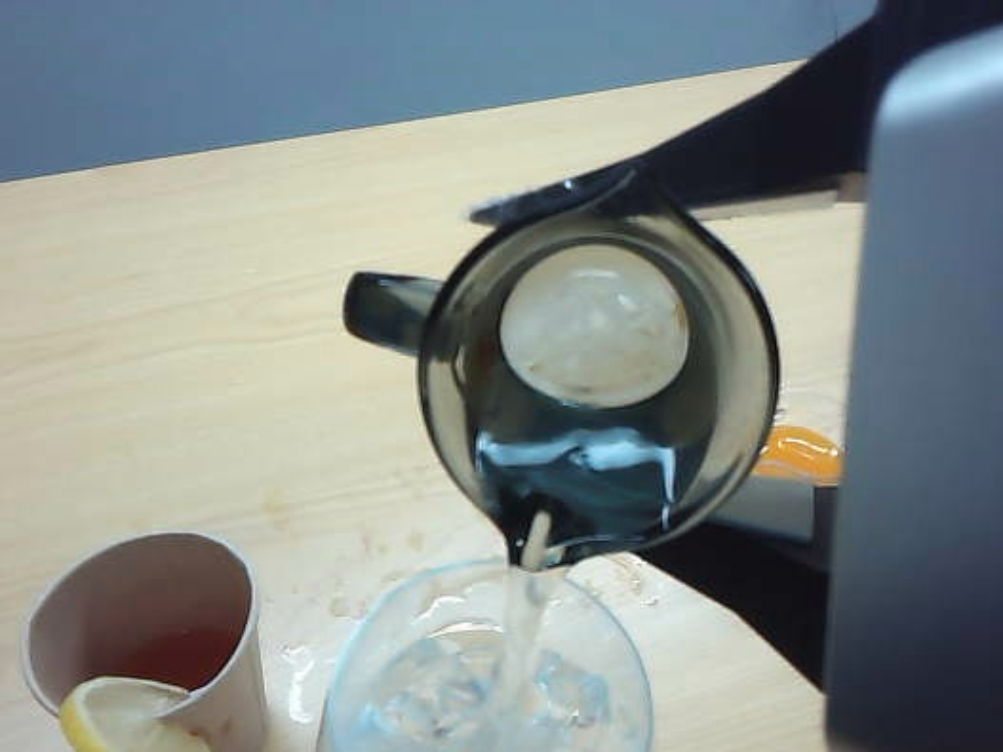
### What does the measuring cup measure across? I need it in cm. Number only.
5.9

